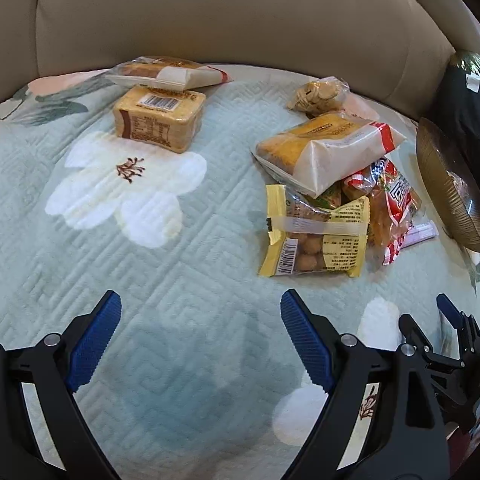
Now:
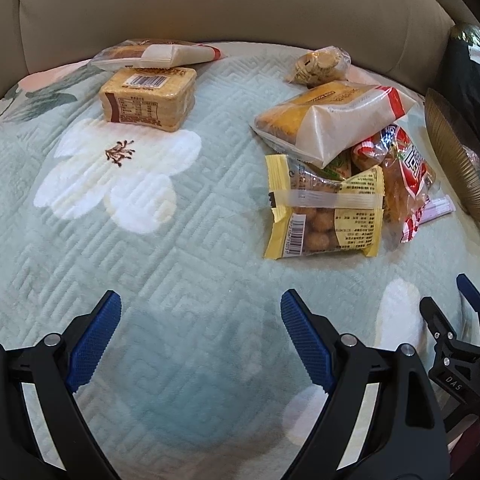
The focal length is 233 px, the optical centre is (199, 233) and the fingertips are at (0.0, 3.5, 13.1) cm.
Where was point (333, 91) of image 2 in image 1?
[330, 124]
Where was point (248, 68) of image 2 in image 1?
[252, 93]
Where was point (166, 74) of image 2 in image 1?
[178, 97]
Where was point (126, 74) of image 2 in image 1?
[139, 92]
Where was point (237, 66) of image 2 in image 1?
[242, 90]
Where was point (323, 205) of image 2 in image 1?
[314, 231]
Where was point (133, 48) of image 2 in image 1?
[147, 67]
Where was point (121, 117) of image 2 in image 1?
[133, 134]
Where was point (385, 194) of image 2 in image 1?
[370, 221]
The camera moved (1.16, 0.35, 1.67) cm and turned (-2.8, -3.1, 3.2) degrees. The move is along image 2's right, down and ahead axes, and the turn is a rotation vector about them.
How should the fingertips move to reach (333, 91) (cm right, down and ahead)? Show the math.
Match in image 1: (330, 124)
Lens distortion: too large to triangulate
Depth by eye ≈ 15.2 cm
Right of the camera ≈ 11.9 cm
Down from the camera ≈ -12.6 cm
From the fingertips = (right, down, depth) - fingertips = (11.9, -12.6, 15.2) - (0.0, 3.5, 13.1) = (11.9, -16.1, 2.1) cm
Between the fingers? no
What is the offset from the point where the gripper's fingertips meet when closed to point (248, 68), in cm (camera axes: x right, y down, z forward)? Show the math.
Match in image 1: (252, 93)
Lens distortion: too large to triangulate
Depth by eye ≈ 22.4 cm
Right of the camera ≈ 6.0 cm
Down from the camera ≈ -19.8 cm
From the fingertips = (right, down, depth) - fingertips = (6.0, -19.8, 22.4) - (0.0, 3.5, 13.1) = (6.0, -23.3, 9.3) cm
Between the fingers? no
